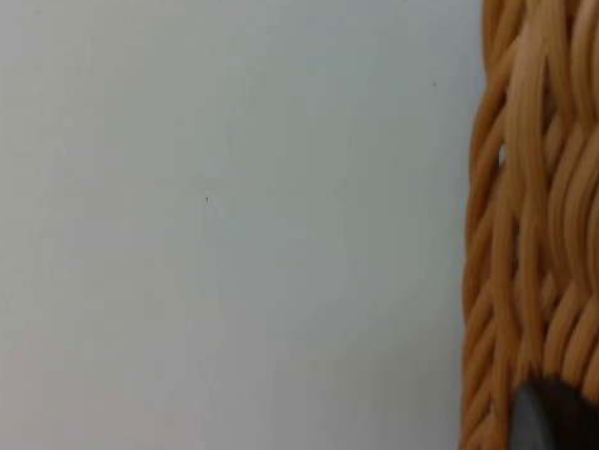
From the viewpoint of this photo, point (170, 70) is 20.6 centimeters away.
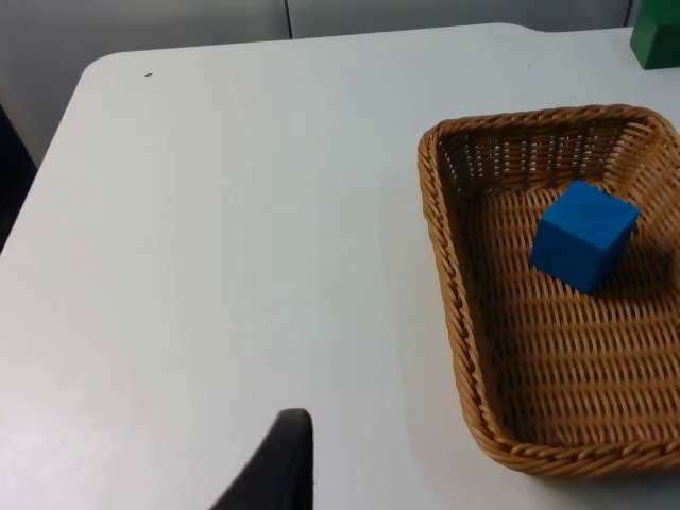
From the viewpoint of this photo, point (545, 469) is 34.2 centimeters away.
